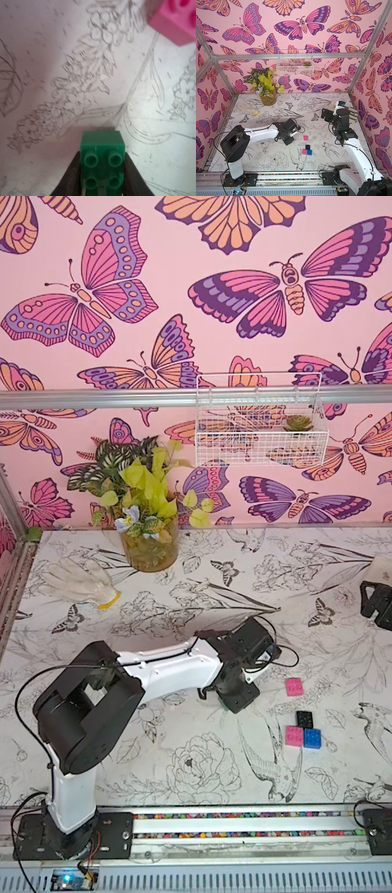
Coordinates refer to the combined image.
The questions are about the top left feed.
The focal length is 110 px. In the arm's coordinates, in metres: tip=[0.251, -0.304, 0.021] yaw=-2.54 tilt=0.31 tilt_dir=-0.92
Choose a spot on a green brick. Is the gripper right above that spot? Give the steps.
Green brick: pixel (102, 146)
Going straight down, the gripper lands at: (102, 158)
Offset right in the image ≈ -0.001 m
Offset up in the image ≈ 0.022 m
Image right, in the arm's axes = (cos(yaw), sin(yaw)) = (cos(-2.54), sin(-2.54)) = (-0.824, -0.566)
Image up, in the arm's axes = (-sin(yaw), cos(yaw)) = (0.566, -0.824)
Move = offset right × image right + offset up × image up = -0.001 × (-0.824, -0.566) + 0.022 × (0.566, -0.824) = (0.013, -0.018) m
Goal = tip + move = (0.251, -0.304) + (0.013, -0.018) = (0.264, -0.322) m
Length of the move = √(0.013² + (-0.018)²) = 0.022 m
Lined up (within 0.02 m)? 0.022 ≥ 0.02, so no
